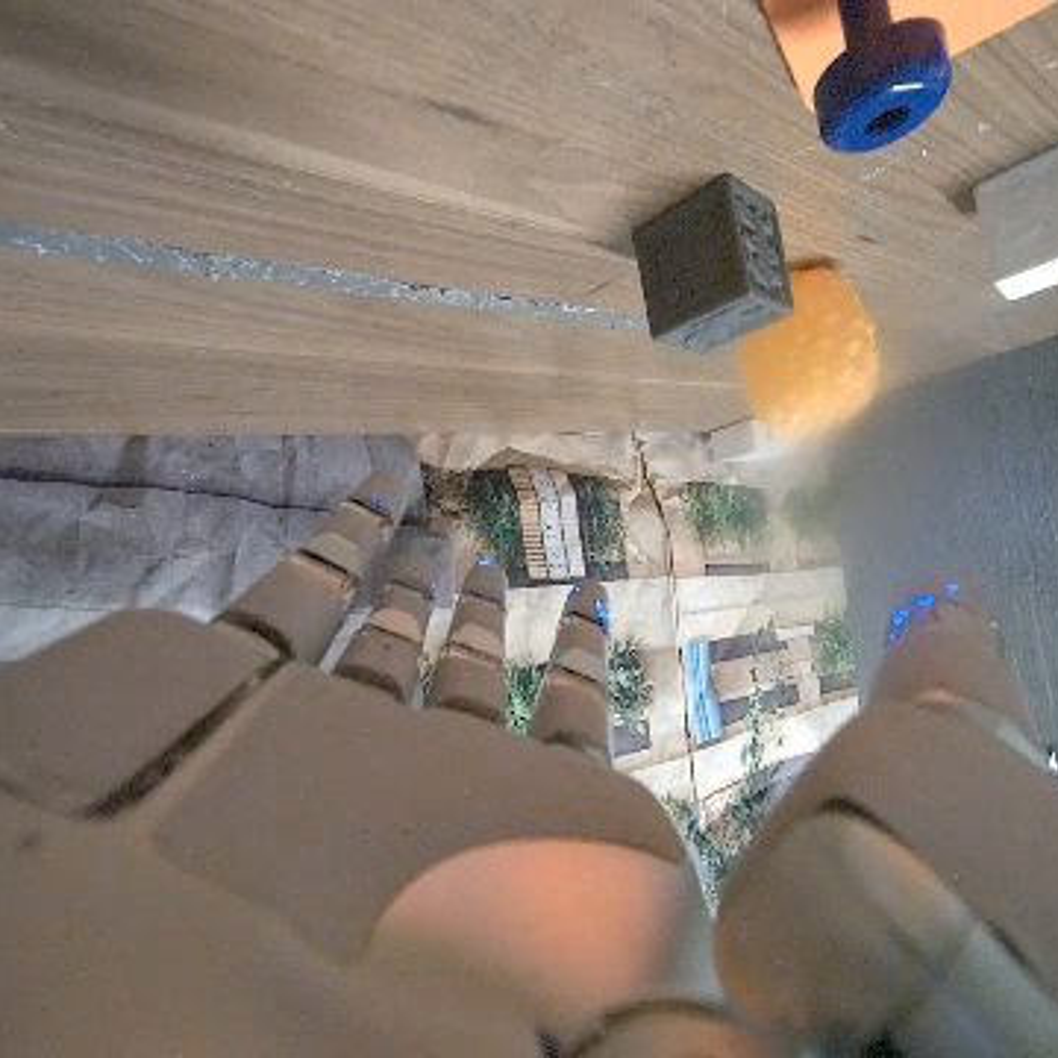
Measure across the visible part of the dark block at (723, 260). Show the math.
Physical size ≈ 7.0 cm
Edge pixels: (640, 279), (784, 247)
Size in pixels = sqrt((784 - 640)^2 + (279 - 247)^2) = 148 px
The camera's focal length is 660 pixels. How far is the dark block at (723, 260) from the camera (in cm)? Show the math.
Distance from the camera = focal length * physical size / size in pixels = 660 * 7.0 / 148 = 31.2 cm
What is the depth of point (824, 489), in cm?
117.9
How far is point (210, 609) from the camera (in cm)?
50.5
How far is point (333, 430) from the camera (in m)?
0.56
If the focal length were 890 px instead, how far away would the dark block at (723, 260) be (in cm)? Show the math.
Distance from the camera = focal length * physical size / size in pixels = 890 * 7.0 / 148 = 42.1 cm
